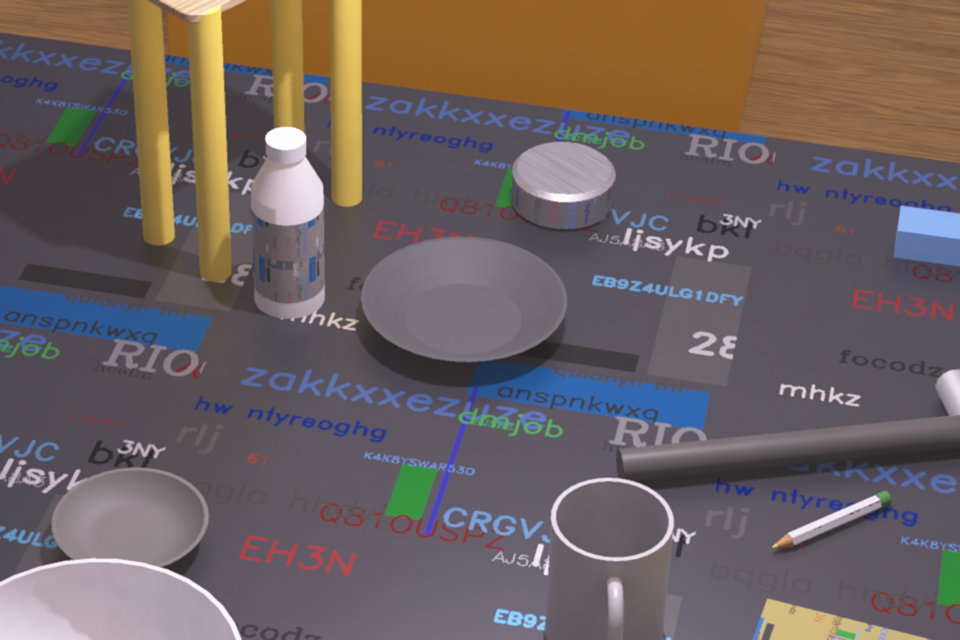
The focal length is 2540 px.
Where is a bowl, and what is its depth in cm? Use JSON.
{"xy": [131, 517], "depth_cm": 178.9}
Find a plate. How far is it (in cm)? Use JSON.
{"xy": [464, 299], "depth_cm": 199.8}
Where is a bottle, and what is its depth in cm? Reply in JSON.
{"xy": [287, 229], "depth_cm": 192.7}
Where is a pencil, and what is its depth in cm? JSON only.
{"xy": [835, 520], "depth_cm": 179.8}
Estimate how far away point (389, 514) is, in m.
1.804
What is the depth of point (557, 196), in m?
2.061
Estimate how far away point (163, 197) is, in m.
2.025
